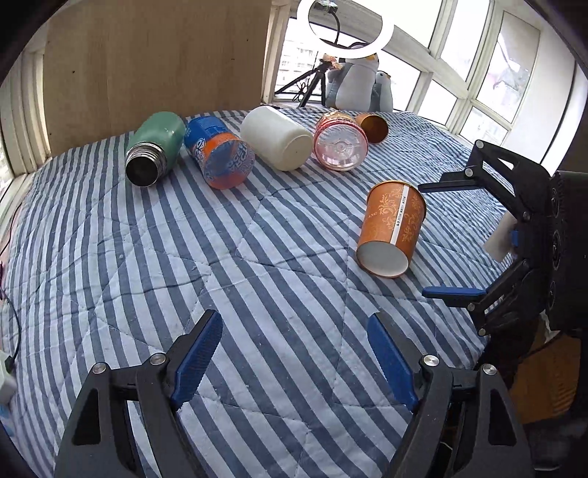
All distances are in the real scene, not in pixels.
The Euclidean distance from pixel (354, 424) to pixel (334, 332) measures 76 millimetres.
In camera coordinates, pixel (293, 223) has a depth of 237 millimetres.
The camera is separated from pixel (253, 421) by 116 millimetres.
Pixel (354, 424) is more remote from the camera than pixel (197, 432) by 21 millimetres.
The z-distance from the camera to pixel (334, 332) is 167 millimetres.
The distance between the lens and pixel (230, 358) is 141 millimetres.
The camera sees pixel (265, 72) at a depth of 493 millimetres.
